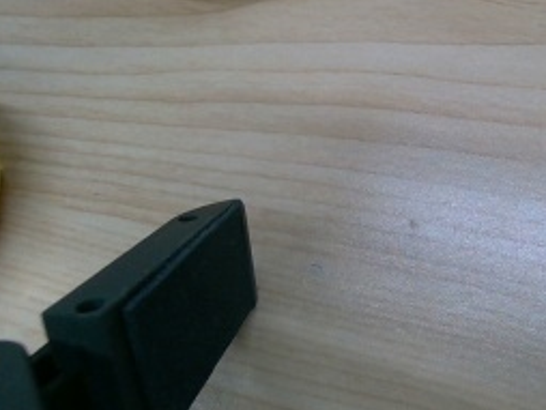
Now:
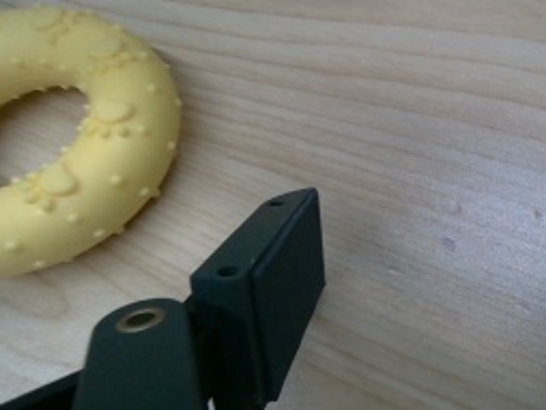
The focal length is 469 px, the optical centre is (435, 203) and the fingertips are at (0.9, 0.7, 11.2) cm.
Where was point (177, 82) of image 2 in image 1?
out of view
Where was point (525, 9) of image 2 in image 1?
[390, 12]
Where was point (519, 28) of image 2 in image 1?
[385, 32]
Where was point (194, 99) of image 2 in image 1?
[25, 148]
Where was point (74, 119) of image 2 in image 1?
out of view
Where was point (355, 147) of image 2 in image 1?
[211, 178]
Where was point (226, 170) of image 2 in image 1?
[62, 222]
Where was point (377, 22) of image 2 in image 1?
[233, 42]
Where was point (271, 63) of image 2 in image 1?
[115, 98]
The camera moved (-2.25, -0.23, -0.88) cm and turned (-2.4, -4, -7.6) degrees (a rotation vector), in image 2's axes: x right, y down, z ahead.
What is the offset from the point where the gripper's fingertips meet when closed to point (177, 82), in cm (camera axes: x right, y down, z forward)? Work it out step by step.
Match in image 1: out of view, so can't triangulate
Depth ≈ 12.9 cm
Right of the camera = (x - centre x) * depth / focal length = (177 - 435) * 12.9 / 469 = -7.1 cm
Down from the camera = (y - centre y) * depth / focal length = (82 - 203) * 12.9 / 469 = -3.3 cm
Offset = (right, down, depth) - fingertips = (-7.1, -3.3, 12.9) - (0.9, 0.7, 11.2) = (-8.0, -4.0, 1.7) cm
Would the fingertips close on that exact spot? no
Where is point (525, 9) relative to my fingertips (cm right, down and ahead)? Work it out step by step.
Match in image 1: (390, 12)
Lens distortion: small
With the camera's turn undone = (390, 12) rotated by (2.4, 4, 7.6) degrees = (450, -13)
Parallax in x = 450 - 525 = -75 px
Pixels from centre = 450 - 435 = 15 px
Depth = (focal length * move right - pixels from centre * move ahead) / parallax = (469 * (-2.25) - 15 * (-0.88)) / (-75) = (-1055.25 - (-13.2)) / (-75) = -1042.05 / (-75) = 13.9 cm
Right of the camera = (x - centre x) * depth / focal length = (525 - 435) * 13.9 / 469 = 2.7 cm
Down from the camera = (y - centre y) * depth / focal length = (9 - 203) * 13.9 / 469 = -5.7 cm
Offset = (right, down, depth) - fingertips = (2.7, -5.7, 13.9) - (0.9, 0.7, 11.2) = (1.8, -6.4, 2.7) cm
Would the fingertips close on that exact spot? no
